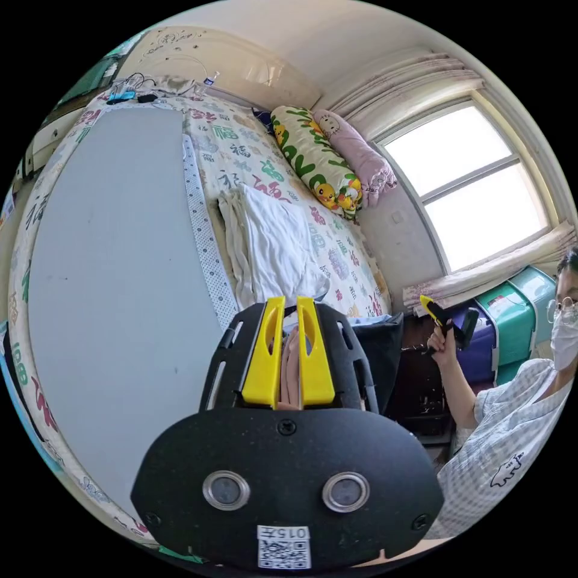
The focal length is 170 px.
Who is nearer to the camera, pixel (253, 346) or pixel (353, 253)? pixel (253, 346)
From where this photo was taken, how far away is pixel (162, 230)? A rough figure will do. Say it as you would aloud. twenty-five centimetres
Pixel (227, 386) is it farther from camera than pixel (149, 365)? no
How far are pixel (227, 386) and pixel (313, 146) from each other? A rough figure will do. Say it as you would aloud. one hundred five centimetres
